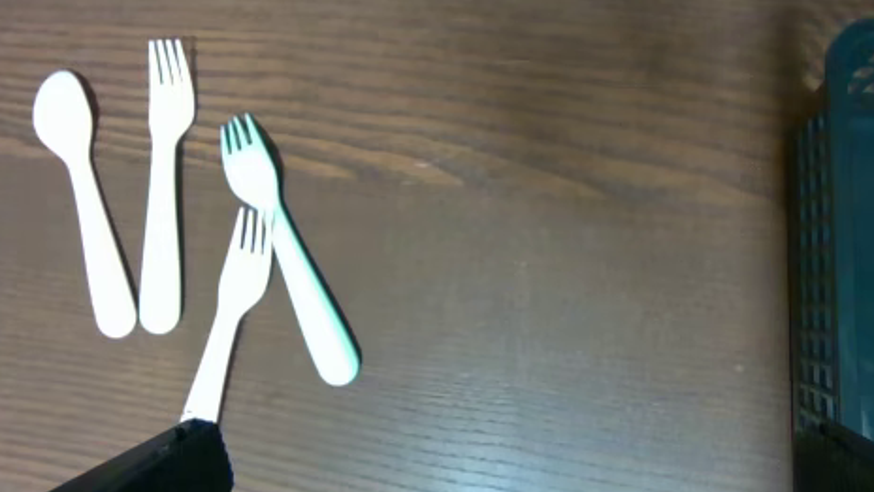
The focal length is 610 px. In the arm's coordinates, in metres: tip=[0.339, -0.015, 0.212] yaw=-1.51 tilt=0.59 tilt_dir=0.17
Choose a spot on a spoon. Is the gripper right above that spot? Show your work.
Spoon: at (61, 102)
Spot straight below the gripper: (532, 359)
Gap right in the picture ≈ -0.275 m
Gap up in the picture ≈ 0.142 m
Picture right, in the arm's axes = (cos(yaw), sin(yaw)) = (cos(-1.51), sin(-1.51)) = (0.061, -0.998)
Picture up, in the arm's axes = (-sin(yaw), cos(yaw)) = (0.998, 0.061)
Move = gap right · picture right + gap up · picture up = -0.275 · (0.061, -0.998) + 0.142 · (0.998, 0.061) = (0.125, 0.283) m
Goal = tip + move = (0.339, -0.015) + (0.125, 0.283) = (0.464, 0.268) m
Distance to move = √(0.125² + 0.283²) = 0.309 m
Lined up (within 0.02 m)? 0.309 ≥ 0.02, so no
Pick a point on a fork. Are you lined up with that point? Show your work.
Fork: at (249, 170)
Spot straight below the gripper: (532, 359)
Gap right in the picture ≈ -0.156 m
Gap up in the picture ≈ 0.100 m
Picture right, in the arm's axes = (cos(yaw), sin(yaw)) = (cos(-1.51), sin(-1.51)) = (0.061, -0.998)
Picture up, in the arm's axes = (-sin(yaw), cos(yaw)) = (0.998, 0.061)
Move = gap right · picture right + gap up · picture up = -0.156 · (0.061, -0.998) + 0.100 · (0.998, 0.061) = (0.090, 0.162) m
Goal = tip + move = (0.339, -0.015) + (0.090, 0.162) = (0.429, 0.147) m
Distance to move = √(0.090² + 0.162²) = 0.185 m
Lined up (within 0.02 m)? 0.185 ≥ 0.02, so no
